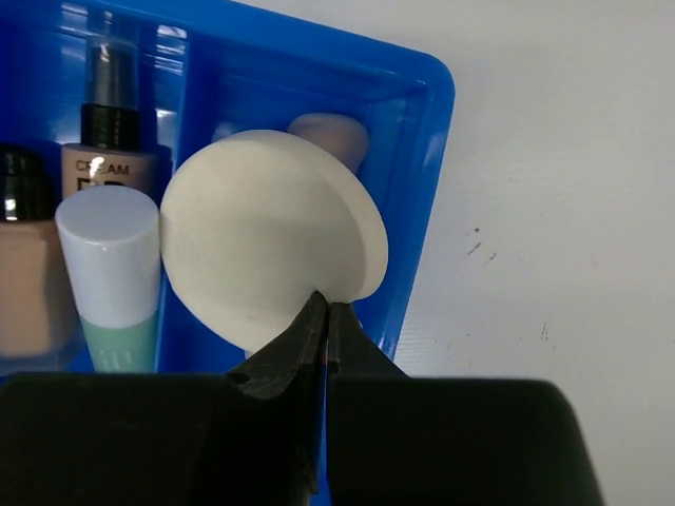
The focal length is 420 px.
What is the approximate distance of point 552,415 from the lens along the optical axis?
0.03m

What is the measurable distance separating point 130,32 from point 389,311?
6.05 inches

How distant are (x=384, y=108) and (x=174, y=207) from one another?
4.49 inches

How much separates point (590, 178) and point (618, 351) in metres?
0.14

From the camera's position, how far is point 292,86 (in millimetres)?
202

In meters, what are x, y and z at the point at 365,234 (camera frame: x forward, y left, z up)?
(0.134, -0.006, 0.005)

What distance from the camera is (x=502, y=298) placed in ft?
0.89

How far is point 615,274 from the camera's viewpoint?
0.28m

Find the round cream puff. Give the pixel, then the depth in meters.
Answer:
(264, 232), 0.138 meters

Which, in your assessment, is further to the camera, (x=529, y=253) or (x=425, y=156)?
(x=529, y=253)

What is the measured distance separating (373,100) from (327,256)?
102mm

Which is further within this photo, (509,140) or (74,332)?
(509,140)

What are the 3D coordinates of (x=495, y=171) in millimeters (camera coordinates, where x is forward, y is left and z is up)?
(244, -88, 47)

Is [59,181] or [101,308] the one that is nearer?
[101,308]

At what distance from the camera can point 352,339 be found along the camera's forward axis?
98 mm

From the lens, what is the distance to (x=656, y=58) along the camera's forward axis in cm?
24.7

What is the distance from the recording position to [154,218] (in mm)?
139

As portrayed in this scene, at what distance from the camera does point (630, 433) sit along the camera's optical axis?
0.33 metres
